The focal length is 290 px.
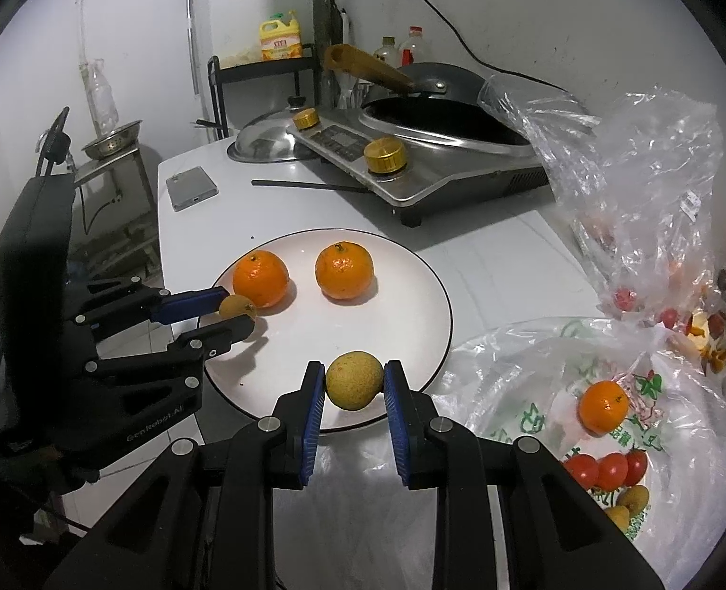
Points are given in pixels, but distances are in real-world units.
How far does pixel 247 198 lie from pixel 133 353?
44.69 inches

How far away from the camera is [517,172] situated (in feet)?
0.960

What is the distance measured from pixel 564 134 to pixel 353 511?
0.484 m

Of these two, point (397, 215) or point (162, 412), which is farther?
point (397, 215)

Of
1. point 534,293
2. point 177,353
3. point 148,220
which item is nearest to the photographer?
point 177,353

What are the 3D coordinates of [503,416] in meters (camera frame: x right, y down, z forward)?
(0.092, 0.078, 0.162)

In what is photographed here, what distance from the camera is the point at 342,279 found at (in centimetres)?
20.8

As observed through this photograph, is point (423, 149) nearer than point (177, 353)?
No

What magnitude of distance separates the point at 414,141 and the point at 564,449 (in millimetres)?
339

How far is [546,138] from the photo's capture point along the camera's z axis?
288 millimetres

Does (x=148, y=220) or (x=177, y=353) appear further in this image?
(x=148, y=220)

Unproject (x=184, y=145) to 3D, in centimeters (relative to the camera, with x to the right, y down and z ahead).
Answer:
(-87.7, -74.1, 110.6)

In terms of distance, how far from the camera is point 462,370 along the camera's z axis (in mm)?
186

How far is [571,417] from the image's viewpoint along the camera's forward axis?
161 mm

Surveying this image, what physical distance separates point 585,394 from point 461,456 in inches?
6.66

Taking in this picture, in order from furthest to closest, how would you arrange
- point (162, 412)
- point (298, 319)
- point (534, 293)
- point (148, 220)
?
point (148, 220), point (534, 293), point (298, 319), point (162, 412)

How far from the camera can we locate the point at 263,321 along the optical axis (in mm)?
215

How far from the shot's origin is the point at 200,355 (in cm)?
13.5

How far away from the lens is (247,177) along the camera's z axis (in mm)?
430

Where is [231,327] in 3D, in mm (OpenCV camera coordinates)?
(-81, 20, 167)

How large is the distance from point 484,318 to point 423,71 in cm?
41.9

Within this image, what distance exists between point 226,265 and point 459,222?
26.7cm

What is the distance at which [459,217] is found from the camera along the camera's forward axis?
0.339m
